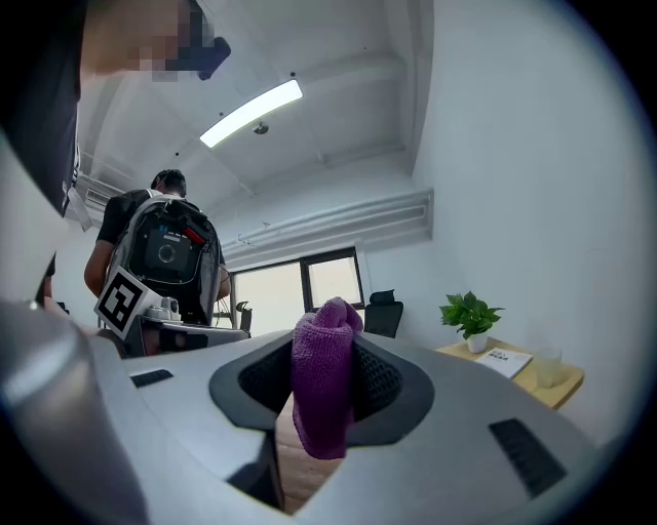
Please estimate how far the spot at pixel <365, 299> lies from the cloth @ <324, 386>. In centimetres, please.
Approximately 198.2 cm.

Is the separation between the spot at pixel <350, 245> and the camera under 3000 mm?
yes

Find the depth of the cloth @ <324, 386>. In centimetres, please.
Approximately 7.5 cm.

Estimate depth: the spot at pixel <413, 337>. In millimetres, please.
The camera is 1650 mm from the spot at pixel <413, 337>.

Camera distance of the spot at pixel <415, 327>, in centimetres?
Approximately 167.0 cm.

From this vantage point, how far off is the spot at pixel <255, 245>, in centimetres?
That's 238.8 cm.

